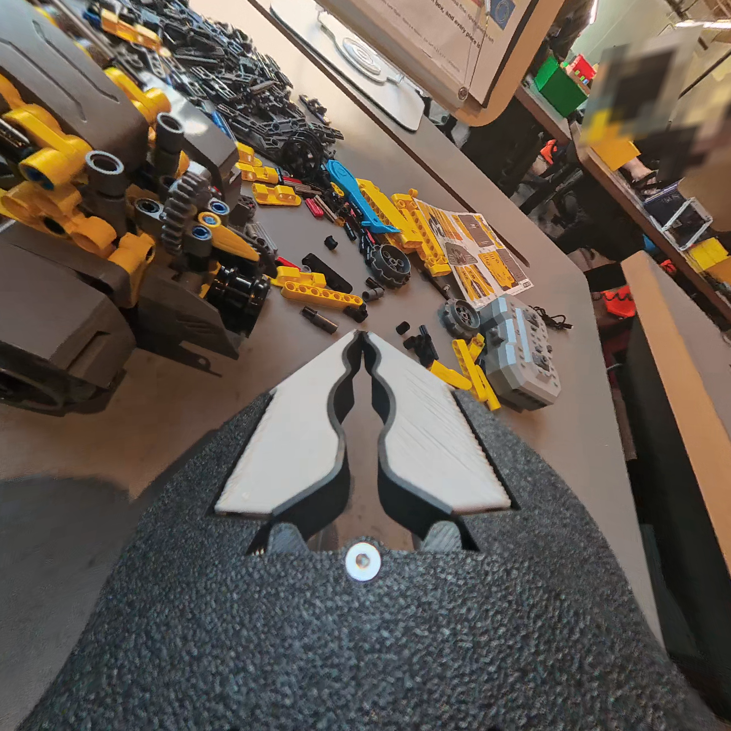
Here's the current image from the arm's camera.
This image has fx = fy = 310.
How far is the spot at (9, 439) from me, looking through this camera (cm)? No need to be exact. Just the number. 11
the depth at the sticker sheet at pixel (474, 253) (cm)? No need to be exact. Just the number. 36
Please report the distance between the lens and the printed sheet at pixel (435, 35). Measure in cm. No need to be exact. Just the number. 34
